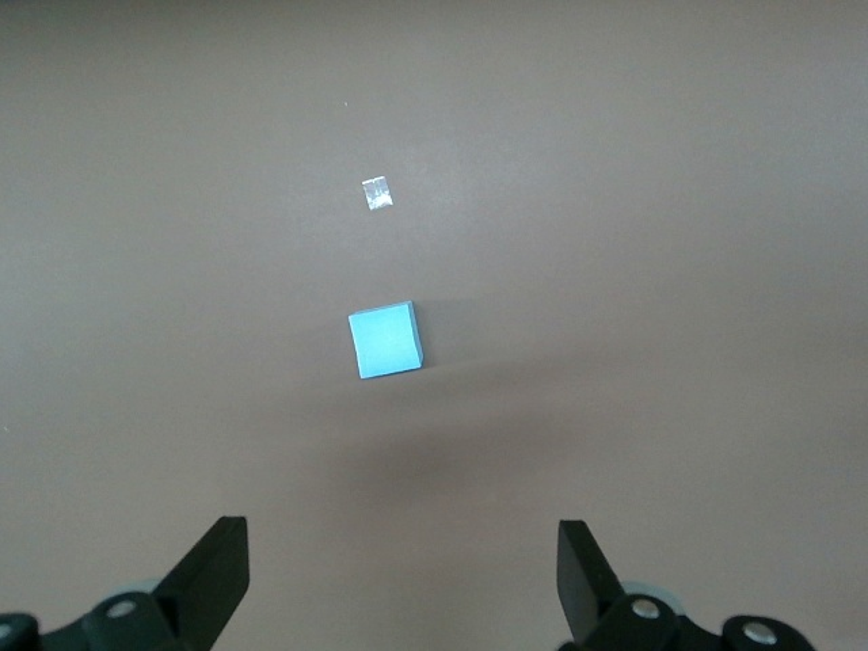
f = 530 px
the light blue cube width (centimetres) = 6
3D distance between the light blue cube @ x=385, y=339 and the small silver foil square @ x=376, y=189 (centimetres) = 15
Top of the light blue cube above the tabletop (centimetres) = 5
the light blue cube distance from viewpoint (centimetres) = 51
